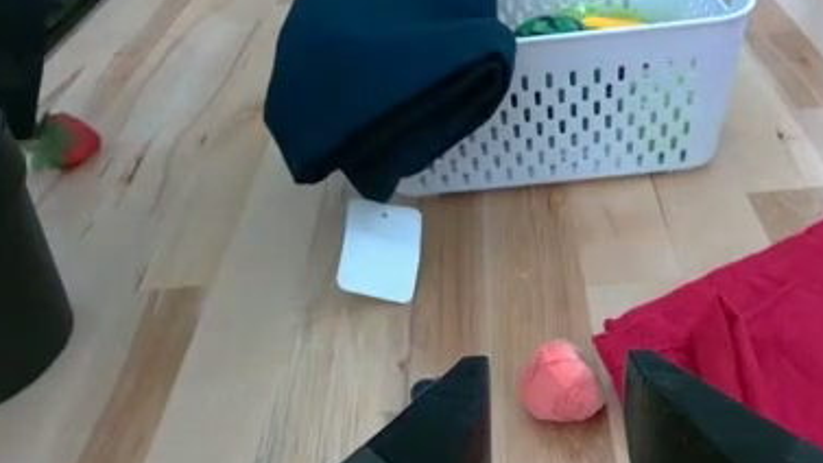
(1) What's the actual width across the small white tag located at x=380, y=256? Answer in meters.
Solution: 0.035 m
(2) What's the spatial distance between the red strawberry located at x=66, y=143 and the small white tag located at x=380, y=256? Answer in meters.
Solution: 0.252 m
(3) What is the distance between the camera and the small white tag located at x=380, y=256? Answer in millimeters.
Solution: 323 mm
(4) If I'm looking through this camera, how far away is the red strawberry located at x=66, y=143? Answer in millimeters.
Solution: 437 mm
